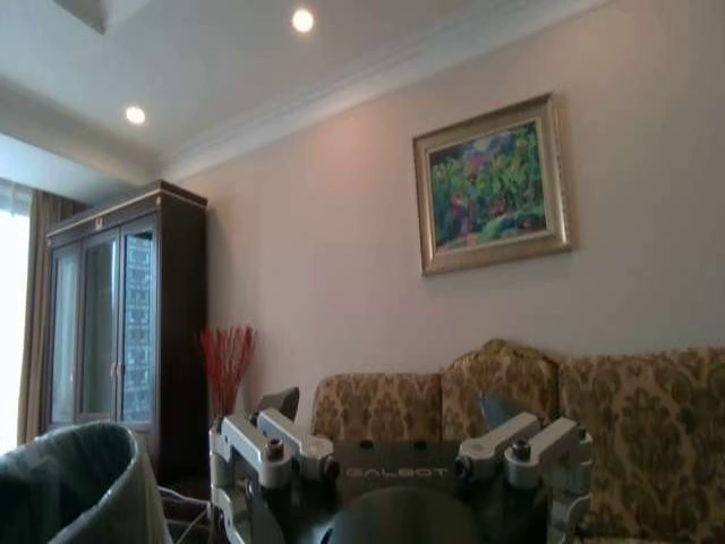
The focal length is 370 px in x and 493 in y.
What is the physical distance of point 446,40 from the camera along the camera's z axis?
2.274 metres

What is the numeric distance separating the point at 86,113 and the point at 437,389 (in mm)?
2980

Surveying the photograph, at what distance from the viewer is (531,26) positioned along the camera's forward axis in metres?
2.074

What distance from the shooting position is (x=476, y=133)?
2.139 m

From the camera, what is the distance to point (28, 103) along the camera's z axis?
8.461 ft

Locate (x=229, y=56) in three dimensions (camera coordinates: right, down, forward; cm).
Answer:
(-89.3, -107.9, 237.9)

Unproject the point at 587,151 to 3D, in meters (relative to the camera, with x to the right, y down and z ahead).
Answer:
(1.143, -0.491, 1.898)

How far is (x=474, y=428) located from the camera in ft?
5.579

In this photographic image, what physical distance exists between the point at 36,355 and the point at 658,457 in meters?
4.393

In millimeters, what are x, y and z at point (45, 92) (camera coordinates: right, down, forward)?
(-2237, -967, 2543)

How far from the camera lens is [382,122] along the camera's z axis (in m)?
2.449

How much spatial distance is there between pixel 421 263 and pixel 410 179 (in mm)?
417

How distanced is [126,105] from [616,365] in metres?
3.312

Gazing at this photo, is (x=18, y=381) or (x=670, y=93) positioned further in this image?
(x=18, y=381)

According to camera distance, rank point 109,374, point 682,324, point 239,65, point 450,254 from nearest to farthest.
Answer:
point 682,324
point 450,254
point 239,65
point 109,374

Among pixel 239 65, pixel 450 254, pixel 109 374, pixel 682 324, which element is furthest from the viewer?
pixel 109 374

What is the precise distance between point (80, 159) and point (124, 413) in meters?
1.545

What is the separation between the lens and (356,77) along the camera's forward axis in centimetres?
254.3

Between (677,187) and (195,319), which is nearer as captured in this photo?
(677,187)

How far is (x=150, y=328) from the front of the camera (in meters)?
2.599

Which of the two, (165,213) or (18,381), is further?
(18,381)

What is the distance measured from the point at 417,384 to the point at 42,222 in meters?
3.668

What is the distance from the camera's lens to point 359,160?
249.3 cm
